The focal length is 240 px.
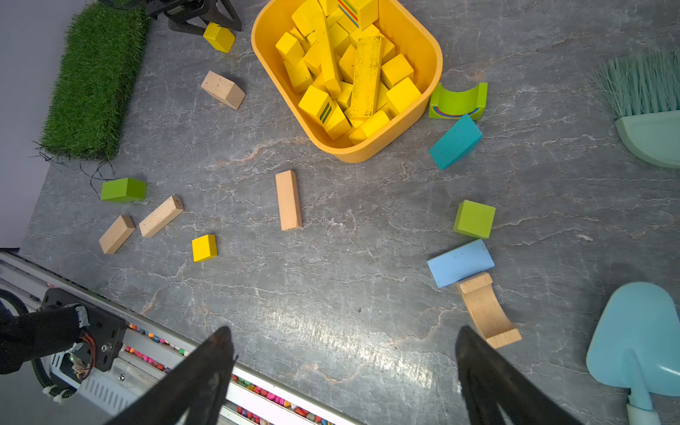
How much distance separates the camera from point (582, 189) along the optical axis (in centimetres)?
24.7

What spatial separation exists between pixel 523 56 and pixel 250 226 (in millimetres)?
406

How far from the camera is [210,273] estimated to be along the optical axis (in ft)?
1.147

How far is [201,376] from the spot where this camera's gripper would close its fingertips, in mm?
50

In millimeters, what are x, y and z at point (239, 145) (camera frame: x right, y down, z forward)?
(-161, -90, 375)

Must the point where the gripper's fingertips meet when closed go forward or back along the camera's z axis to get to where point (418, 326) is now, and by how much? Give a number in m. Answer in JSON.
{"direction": "forward", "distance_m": 0.170}

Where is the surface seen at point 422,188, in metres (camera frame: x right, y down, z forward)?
(0.099, -0.021, 0.291)

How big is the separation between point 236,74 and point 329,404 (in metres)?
0.470

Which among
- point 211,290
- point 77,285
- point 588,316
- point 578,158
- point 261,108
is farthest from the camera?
point 77,285

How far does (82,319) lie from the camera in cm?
38.1

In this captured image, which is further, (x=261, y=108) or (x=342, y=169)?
(x=261, y=108)

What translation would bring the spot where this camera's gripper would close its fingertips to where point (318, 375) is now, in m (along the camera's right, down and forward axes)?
(-0.028, 0.138, 0.189)

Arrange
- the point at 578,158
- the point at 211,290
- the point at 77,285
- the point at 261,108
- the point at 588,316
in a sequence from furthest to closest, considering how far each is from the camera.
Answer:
1. the point at 77,285
2. the point at 261,108
3. the point at 211,290
4. the point at 578,158
5. the point at 588,316

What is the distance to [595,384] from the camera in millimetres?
220

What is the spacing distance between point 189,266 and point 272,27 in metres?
0.341

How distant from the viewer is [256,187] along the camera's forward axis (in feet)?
1.159

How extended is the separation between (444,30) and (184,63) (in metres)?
0.448

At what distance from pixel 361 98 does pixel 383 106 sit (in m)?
0.029

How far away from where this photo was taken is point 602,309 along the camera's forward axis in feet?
0.745

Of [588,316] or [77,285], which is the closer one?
[588,316]

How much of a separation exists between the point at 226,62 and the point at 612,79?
52.7cm

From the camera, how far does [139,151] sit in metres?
0.436

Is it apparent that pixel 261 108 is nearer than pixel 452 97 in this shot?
No

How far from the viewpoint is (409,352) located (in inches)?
10.38

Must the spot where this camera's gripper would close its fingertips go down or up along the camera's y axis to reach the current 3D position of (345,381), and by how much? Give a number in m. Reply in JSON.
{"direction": "down", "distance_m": 0.138}

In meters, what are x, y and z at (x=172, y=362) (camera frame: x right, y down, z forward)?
(-0.245, 0.211, 0.345)

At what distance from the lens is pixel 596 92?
25.9 centimetres
